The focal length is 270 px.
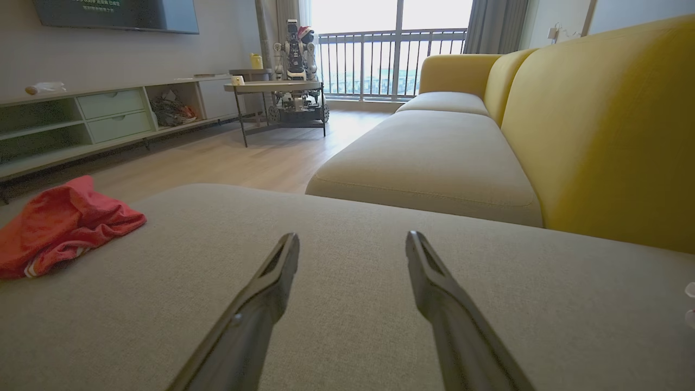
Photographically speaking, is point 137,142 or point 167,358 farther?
point 137,142

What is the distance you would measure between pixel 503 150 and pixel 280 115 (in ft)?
8.66

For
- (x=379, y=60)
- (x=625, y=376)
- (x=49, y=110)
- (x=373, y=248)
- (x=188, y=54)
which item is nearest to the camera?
(x=625, y=376)

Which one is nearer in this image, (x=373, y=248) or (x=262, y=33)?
(x=373, y=248)

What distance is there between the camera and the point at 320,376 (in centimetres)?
20.5

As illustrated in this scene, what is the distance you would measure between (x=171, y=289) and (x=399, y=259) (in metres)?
0.26

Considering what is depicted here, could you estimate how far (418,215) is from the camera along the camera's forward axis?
439mm

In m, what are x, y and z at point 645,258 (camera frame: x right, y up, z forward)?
(0.398, -0.054, 0.340)

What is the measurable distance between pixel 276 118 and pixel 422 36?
2.15m

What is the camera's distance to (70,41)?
1.73 m

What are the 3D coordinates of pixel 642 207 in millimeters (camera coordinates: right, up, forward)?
(515, 18, 447)

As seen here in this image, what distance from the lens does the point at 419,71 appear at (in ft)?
11.66

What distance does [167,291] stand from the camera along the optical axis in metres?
0.28

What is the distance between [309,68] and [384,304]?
3112 mm

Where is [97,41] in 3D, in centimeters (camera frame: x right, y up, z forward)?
(-185.0, 130.5, 187.4)

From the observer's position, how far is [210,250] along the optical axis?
0.34 m

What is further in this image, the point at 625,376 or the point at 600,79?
the point at 600,79

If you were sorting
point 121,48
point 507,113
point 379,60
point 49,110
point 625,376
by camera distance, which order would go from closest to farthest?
1. point 625,376
2. point 507,113
3. point 49,110
4. point 121,48
5. point 379,60

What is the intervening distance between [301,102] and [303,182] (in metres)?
1.91

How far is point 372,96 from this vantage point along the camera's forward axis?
3.93 metres

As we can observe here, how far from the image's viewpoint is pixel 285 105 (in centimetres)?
307.7

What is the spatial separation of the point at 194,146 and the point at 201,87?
55.0 centimetres

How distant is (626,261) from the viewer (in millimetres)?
330
